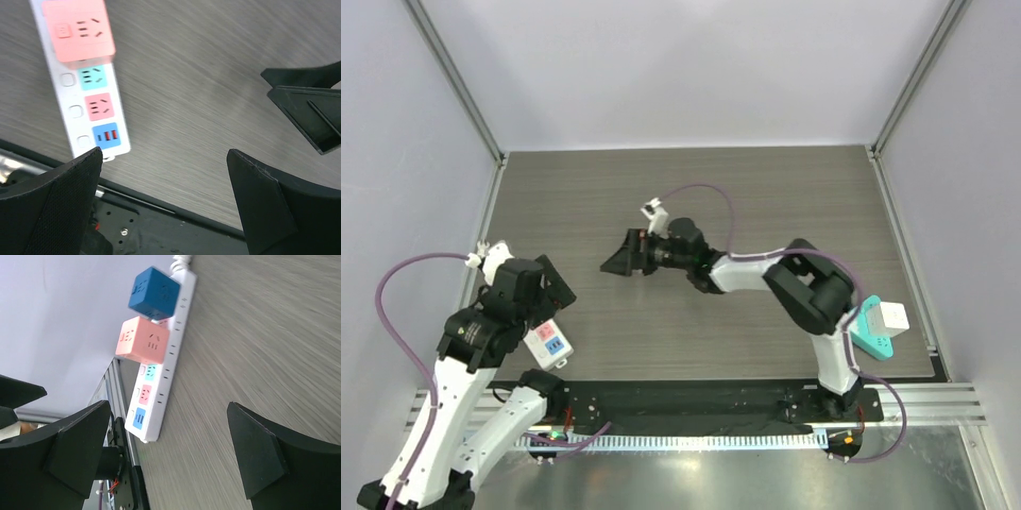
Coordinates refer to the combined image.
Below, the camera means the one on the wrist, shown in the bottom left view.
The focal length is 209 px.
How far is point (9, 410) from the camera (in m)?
0.18
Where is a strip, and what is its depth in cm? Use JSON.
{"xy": [157, 382], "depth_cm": 33.8}
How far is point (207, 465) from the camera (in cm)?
25.3
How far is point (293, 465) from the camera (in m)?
0.07
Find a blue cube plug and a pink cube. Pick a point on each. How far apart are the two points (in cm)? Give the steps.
Blue cube plug: pixel (154, 293), depth ≈ 32.1 cm
Pink cube: pixel (143, 337), depth ≈ 31.5 cm
Gap in the image plane ≈ 7.2 cm
Depth gap = 32.1 − 31.5 = 0.6 cm
Distance = √(gap in the image plane² + depth gap²) = √(7.2² + 0.6²) = 7.2 cm
